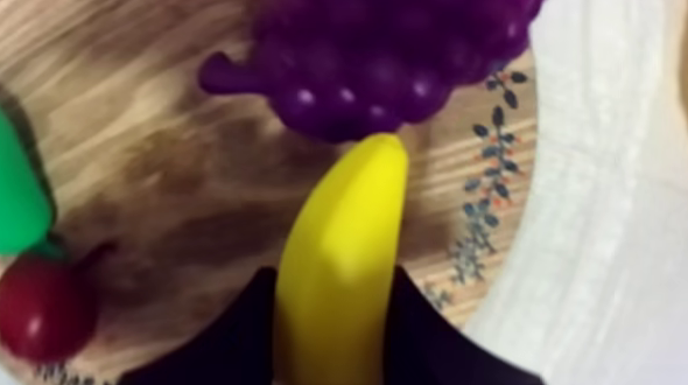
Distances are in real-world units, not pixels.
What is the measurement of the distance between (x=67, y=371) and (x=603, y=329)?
29.7 centimetres

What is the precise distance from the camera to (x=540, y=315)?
0.724ft

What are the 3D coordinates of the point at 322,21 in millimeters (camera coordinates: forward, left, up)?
(124, 6, 49)

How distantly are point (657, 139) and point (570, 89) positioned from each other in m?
0.073

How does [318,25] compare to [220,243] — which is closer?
[318,25]

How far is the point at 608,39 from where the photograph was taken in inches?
7.62

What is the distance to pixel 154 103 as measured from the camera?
0.544 ft

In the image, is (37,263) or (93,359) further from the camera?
(93,359)

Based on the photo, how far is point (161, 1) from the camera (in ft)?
0.515

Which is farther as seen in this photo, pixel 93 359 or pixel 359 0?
pixel 93 359

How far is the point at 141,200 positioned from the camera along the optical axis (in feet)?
0.569

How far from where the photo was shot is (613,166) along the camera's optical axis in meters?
0.209

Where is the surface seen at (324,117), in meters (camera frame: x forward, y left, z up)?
(0.136, 0.006, 0.023)

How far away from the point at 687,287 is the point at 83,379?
371 millimetres

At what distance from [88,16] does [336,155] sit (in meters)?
0.119

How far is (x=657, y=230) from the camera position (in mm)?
225

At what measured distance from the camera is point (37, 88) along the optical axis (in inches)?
6.11

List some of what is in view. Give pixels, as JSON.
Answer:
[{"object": "banana", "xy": [345, 222]}]
